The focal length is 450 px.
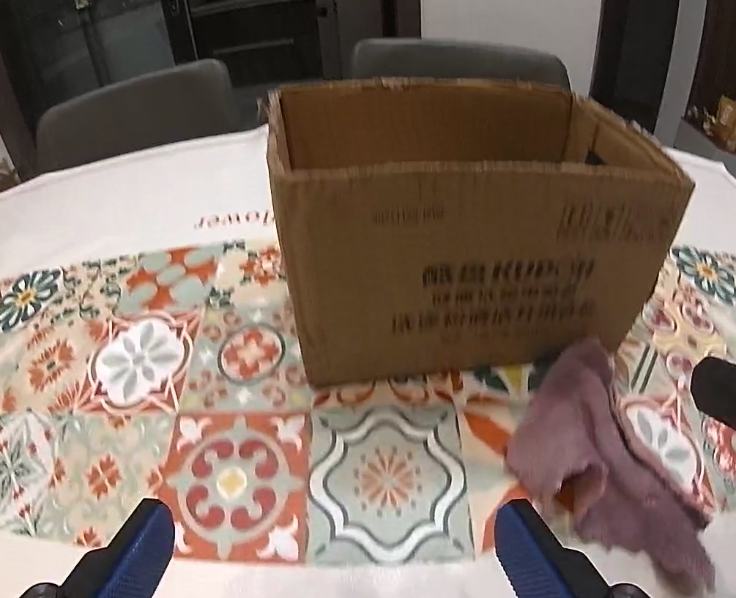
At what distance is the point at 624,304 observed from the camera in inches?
10.51

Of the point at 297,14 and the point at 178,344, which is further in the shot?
the point at 297,14

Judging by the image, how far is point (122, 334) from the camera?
33.1 cm

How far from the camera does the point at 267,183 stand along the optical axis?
19.95 inches

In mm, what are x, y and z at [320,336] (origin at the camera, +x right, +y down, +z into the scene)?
(-27, 21, 252)

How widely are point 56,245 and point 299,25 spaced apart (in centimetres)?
308.0

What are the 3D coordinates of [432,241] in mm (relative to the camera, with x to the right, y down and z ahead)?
(31, -28, 217)

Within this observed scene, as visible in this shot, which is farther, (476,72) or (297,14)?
(297,14)

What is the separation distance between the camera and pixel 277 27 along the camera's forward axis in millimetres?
2838

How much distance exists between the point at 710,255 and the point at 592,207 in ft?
1.163

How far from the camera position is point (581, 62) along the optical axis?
127.7 centimetres

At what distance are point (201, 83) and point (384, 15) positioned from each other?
0.999 meters

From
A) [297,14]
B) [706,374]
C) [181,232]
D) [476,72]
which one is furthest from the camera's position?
[297,14]

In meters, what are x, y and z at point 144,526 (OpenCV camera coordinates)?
(-0.051, 0.051, 0.084)

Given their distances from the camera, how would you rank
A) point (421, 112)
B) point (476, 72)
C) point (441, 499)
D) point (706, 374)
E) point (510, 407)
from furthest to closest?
1. point (476, 72)
2. point (421, 112)
3. point (510, 407)
4. point (441, 499)
5. point (706, 374)

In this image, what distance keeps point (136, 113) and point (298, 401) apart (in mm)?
614

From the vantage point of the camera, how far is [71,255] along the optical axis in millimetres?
432

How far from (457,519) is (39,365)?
1.169ft

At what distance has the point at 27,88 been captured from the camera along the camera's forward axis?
127.3 cm

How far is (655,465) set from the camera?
0.213m

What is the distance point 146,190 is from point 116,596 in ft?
1.831

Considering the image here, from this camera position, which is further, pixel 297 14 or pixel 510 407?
pixel 297 14

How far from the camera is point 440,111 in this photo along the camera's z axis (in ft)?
1.032
